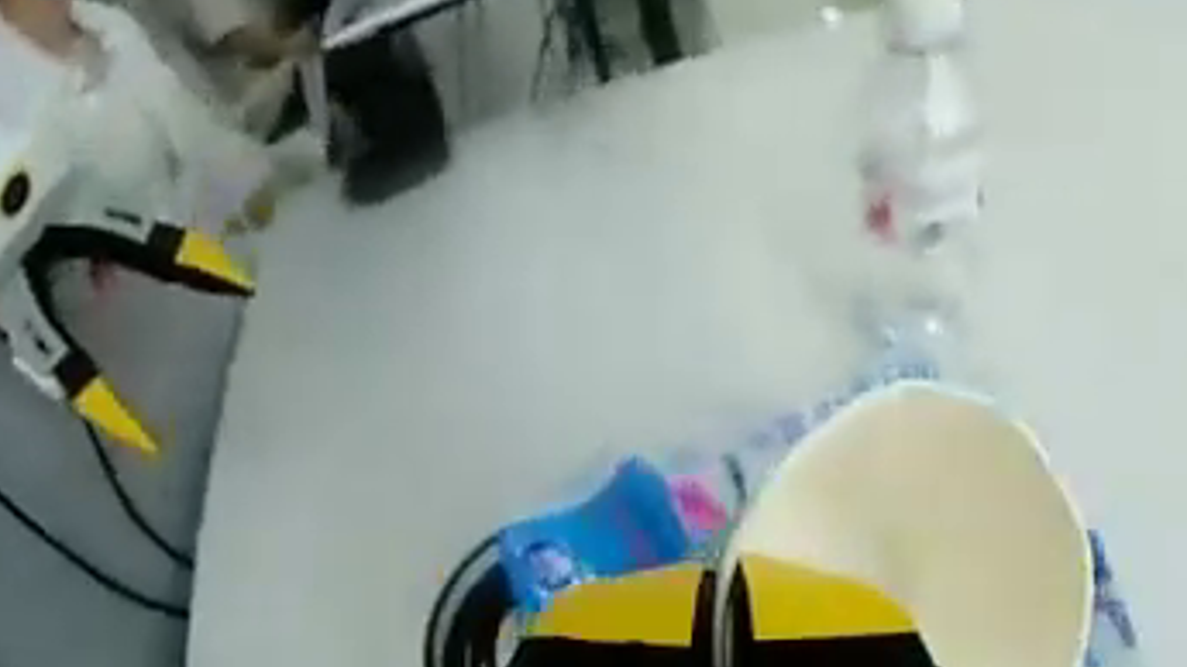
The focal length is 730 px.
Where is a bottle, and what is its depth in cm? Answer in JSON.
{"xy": [920, 135], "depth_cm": 28.4}
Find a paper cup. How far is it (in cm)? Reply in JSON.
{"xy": [927, 496], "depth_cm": 12.4}
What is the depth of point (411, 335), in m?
0.423
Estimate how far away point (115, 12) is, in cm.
70.2
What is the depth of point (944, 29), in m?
0.266
